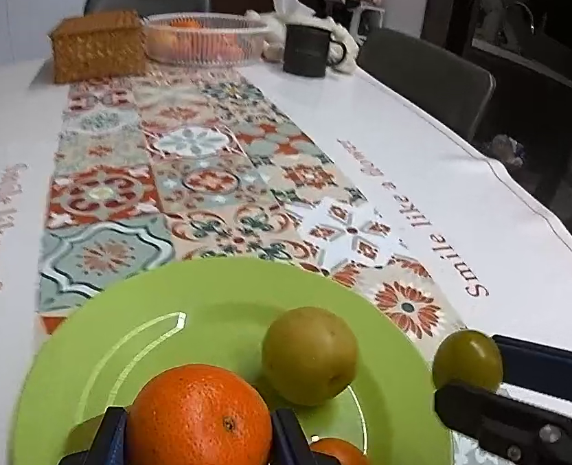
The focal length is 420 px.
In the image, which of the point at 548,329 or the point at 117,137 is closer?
the point at 548,329

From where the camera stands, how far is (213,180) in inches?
15.30

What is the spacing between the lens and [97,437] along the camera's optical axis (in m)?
0.083

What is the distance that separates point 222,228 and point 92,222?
106 mm

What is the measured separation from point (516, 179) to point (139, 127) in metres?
2.031

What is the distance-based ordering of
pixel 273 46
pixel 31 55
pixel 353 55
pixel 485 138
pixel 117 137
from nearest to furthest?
pixel 117 137 → pixel 273 46 → pixel 353 55 → pixel 31 55 → pixel 485 138

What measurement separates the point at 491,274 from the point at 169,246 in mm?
276

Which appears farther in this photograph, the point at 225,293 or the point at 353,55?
the point at 353,55

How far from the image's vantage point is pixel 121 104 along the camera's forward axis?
1.762ft

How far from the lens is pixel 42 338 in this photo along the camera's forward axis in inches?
8.49

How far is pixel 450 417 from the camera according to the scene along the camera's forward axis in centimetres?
12.8

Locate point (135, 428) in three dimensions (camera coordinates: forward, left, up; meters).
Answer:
(0.089, 0.035, -0.047)

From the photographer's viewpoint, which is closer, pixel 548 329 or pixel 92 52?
pixel 548 329

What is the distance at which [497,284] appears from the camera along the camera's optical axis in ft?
1.111

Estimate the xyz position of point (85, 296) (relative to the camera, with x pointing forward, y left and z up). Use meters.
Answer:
(0.249, 0.129, -0.039)

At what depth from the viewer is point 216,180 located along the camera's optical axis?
389 mm

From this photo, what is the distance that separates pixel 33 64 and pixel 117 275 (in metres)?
0.749

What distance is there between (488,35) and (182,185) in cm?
275.3

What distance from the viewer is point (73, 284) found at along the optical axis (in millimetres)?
257

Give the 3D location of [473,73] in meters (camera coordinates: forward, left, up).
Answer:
(0.669, -0.343, 0.293)

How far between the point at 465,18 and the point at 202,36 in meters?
1.459

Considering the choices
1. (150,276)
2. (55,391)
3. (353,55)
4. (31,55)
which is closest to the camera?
(55,391)

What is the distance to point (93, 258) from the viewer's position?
0.279m
